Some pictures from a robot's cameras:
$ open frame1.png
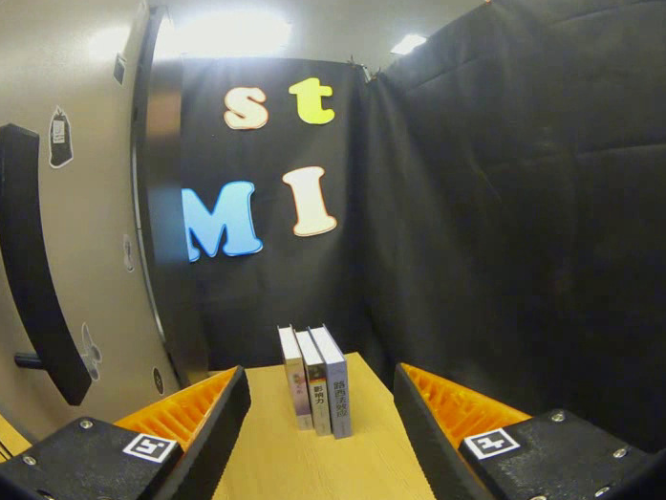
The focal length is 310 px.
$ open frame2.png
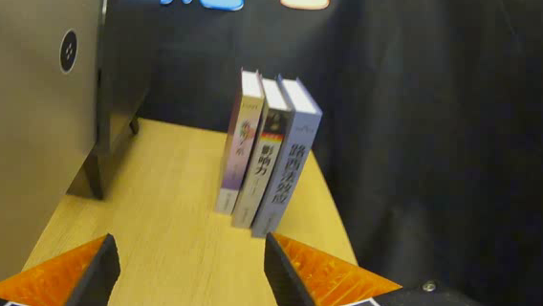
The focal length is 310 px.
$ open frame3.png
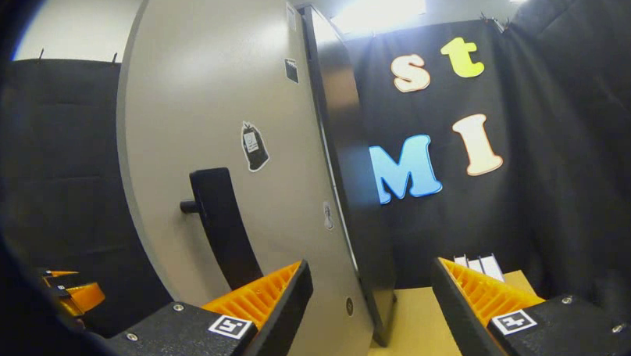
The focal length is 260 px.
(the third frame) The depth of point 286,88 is 33.8 cm.
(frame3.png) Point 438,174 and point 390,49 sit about 85.5 cm from each other.
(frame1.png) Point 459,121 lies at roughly 78.2 cm from the camera.
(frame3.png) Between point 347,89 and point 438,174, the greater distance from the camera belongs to point 438,174.
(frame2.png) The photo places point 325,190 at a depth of 65.2 cm.
